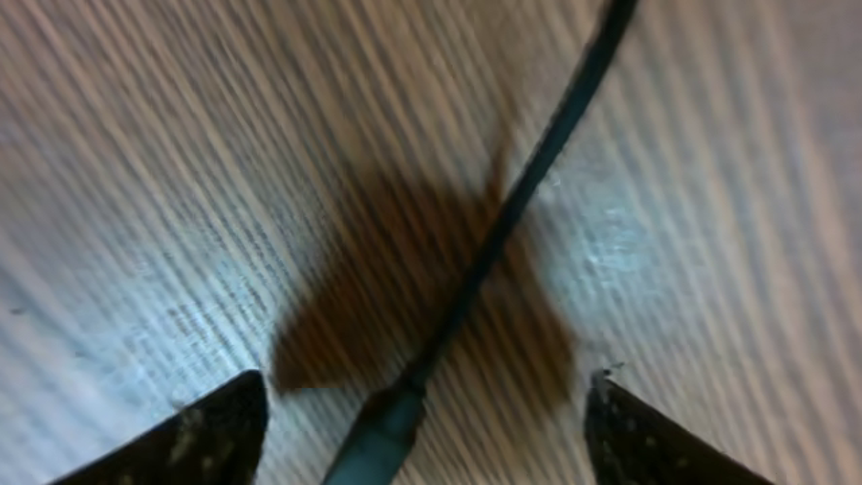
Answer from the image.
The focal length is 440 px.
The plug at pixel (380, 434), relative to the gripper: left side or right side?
Left
